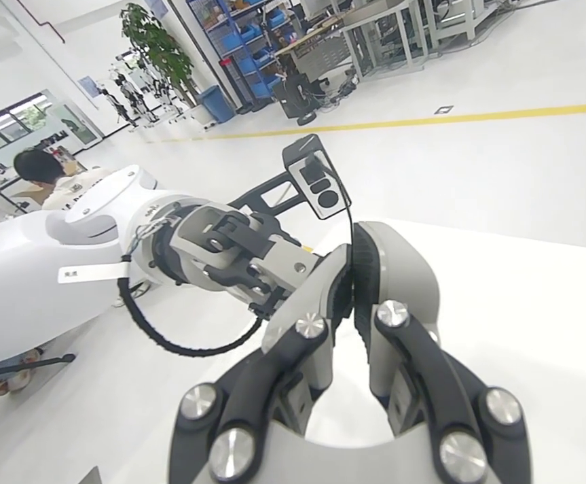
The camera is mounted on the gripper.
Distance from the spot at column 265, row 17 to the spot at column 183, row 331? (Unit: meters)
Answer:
about 4.18 m
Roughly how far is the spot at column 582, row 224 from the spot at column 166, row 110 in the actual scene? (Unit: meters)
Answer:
about 6.43 m
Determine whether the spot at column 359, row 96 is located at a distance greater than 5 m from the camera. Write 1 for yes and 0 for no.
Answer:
0
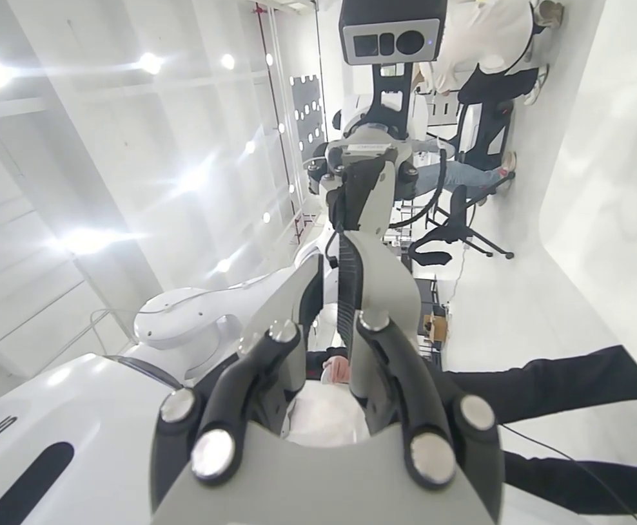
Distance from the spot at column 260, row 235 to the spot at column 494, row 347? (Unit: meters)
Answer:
about 4.47 m
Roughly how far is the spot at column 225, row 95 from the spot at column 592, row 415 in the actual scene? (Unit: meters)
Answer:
about 5.74 m
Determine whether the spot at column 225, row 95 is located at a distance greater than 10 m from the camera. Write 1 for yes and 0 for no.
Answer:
0
